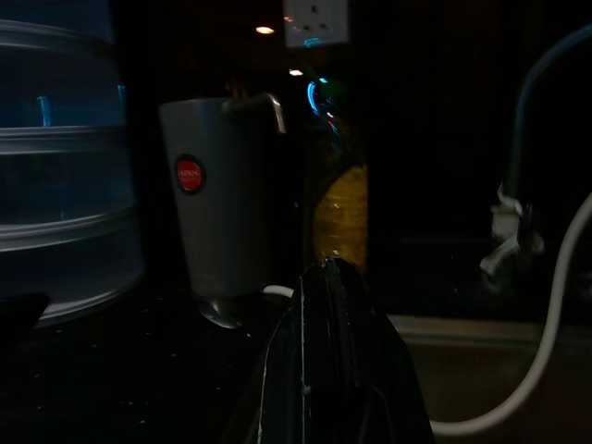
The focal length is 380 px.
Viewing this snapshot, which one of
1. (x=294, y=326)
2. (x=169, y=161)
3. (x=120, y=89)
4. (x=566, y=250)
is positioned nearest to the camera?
(x=294, y=326)

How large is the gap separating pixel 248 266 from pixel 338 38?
30.6cm

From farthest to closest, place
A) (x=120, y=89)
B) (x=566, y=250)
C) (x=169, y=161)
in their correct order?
(x=120, y=89)
(x=169, y=161)
(x=566, y=250)

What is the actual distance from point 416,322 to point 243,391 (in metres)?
0.220

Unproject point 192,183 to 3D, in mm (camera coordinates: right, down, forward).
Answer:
(-118, -33, 426)

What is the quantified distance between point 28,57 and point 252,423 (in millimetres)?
412

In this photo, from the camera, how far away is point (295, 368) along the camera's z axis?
68 mm

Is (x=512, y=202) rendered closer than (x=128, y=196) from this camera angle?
Yes

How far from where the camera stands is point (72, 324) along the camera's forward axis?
1.358ft

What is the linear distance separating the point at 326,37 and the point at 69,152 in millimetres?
329

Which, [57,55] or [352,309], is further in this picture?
[57,55]

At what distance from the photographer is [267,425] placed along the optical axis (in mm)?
64

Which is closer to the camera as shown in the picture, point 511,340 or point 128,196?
point 511,340

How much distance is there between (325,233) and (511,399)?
0.269 m

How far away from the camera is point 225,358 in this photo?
13.85 inches

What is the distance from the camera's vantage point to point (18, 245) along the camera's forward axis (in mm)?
386

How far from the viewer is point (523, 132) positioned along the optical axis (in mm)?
402

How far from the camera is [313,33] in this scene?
0.477m

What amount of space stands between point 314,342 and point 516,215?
419mm

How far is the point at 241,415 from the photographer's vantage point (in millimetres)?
299

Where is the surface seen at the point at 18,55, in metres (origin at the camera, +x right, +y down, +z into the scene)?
(-0.275, -0.155, 0.370)

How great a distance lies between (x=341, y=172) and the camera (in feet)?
1.505

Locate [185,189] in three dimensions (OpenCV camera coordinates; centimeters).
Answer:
(-12.9, -2.7, 43.2)
